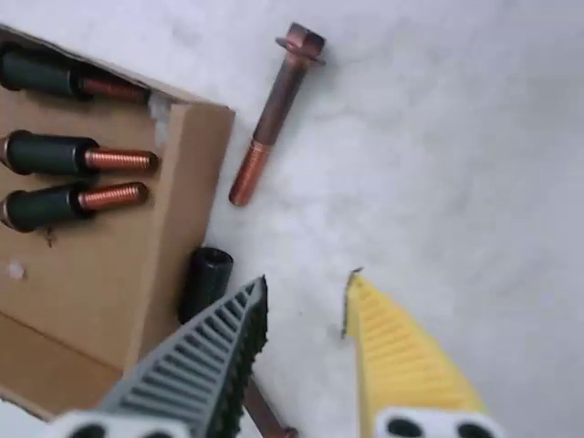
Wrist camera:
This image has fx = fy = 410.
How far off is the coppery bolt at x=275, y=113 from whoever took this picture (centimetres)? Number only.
17.3
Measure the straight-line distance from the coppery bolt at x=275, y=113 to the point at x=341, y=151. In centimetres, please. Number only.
3.2
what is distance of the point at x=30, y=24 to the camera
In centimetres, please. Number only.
20.4
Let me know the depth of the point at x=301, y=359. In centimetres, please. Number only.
20.4
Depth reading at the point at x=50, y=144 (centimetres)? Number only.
19.5
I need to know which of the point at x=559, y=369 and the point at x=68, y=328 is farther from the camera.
point at x=68, y=328
